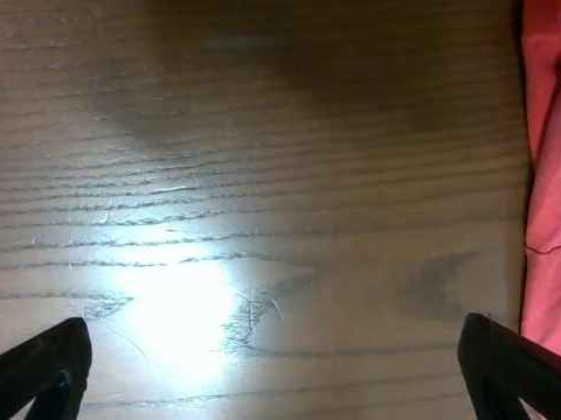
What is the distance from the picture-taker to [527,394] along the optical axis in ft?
0.231

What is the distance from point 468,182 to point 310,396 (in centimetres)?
13.4

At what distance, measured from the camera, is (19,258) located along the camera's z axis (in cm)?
15.3

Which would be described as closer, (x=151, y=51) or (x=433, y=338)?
(x=151, y=51)

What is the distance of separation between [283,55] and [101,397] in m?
0.179

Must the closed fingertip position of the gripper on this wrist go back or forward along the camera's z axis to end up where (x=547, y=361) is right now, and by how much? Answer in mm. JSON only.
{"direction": "back", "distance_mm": 25}

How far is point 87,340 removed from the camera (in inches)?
3.77

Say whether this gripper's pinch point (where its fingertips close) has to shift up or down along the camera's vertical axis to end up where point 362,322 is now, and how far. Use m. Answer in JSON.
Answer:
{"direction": "down", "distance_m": 0.022}

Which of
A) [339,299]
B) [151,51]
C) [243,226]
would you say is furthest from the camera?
[339,299]

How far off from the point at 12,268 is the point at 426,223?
0.594 feet

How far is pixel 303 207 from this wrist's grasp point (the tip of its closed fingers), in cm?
7.9

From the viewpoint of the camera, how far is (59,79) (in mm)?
133

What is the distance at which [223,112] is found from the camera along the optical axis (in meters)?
0.146

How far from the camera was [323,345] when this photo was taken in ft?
0.629

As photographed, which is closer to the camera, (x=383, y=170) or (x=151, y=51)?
(x=151, y=51)

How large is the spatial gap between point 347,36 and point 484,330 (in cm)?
11.1

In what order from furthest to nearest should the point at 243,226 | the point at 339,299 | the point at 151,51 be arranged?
1. the point at 339,299
2. the point at 243,226
3. the point at 151,51

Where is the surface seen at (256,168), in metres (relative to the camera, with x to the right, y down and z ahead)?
(-0.010, -0.017, 0.155)

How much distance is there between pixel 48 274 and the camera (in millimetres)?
157

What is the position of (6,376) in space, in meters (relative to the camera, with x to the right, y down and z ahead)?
(-0.050, 0.030, 0.067)

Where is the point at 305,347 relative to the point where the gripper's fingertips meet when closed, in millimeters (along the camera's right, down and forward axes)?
(15, 34, 95)

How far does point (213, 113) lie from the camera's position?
0.476 ft

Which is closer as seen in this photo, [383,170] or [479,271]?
[383,170]

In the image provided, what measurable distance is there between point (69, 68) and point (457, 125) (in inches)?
6.06

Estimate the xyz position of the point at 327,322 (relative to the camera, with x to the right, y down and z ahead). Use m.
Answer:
(0.023, 0.055, 0.187)

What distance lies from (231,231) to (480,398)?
107mm

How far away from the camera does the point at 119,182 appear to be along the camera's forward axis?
14.9cm
